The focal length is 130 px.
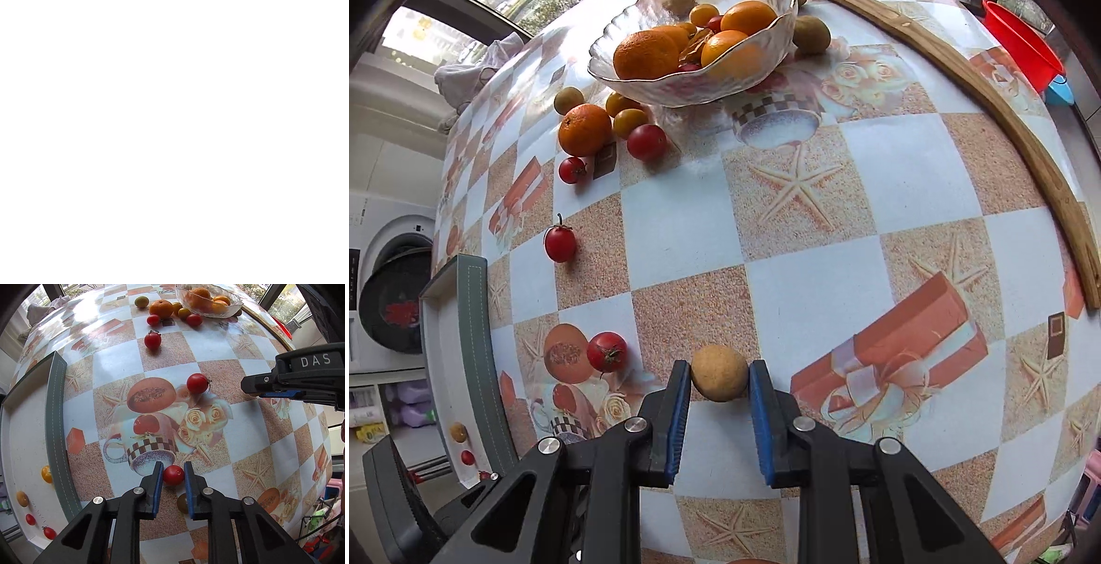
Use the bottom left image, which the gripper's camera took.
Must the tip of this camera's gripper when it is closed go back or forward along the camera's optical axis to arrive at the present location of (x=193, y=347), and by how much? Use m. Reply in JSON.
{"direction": "forward", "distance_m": 0.021}

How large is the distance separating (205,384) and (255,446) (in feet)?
0.307

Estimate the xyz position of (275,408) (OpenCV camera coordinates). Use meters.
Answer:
(0.148, -0.034, 0.149)

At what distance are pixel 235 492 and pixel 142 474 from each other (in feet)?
0.342

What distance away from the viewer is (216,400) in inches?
5.61

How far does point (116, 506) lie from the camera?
63 mm

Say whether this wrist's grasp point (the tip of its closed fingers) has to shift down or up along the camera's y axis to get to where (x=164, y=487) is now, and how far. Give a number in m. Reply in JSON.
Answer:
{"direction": "down", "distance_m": 0.022}

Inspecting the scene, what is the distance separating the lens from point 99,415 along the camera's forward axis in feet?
0.428

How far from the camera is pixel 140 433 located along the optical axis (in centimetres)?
13.1

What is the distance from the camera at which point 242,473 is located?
133mm

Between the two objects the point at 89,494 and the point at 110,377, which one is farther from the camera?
the point at 110,377

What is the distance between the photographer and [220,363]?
15.1 centimetres

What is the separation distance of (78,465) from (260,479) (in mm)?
219

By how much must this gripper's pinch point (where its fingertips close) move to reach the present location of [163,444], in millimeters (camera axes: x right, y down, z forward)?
(-10, -22, 1)

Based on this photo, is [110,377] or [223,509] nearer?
[223,509]

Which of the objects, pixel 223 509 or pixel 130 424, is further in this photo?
pixel 130 424

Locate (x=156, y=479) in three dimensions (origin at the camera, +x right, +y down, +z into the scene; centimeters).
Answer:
(-1.2, 3.4, 8.8)

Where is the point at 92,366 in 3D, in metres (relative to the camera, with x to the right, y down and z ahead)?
(-0.109, -0.086, 0.138)

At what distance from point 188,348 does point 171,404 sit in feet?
0.277

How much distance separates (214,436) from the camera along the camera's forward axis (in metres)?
0.136

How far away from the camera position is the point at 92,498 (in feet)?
0.382

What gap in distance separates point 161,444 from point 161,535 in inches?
4.16

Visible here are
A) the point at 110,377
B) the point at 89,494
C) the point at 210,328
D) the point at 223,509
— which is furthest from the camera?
the point at 210,328

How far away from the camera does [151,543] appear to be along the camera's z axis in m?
0.113

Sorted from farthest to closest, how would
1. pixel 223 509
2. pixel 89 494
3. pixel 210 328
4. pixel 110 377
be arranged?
pixel 210 328 → pixel 110 377 → pixel 89 494 → pixel 223 509

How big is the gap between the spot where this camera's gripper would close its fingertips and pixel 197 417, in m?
0.056

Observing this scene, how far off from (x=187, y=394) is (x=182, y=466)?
76mm
